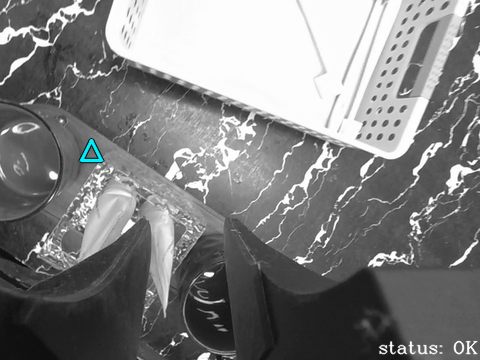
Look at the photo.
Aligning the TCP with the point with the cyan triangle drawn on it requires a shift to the left.
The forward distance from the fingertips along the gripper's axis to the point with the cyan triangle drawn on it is 152 mm.
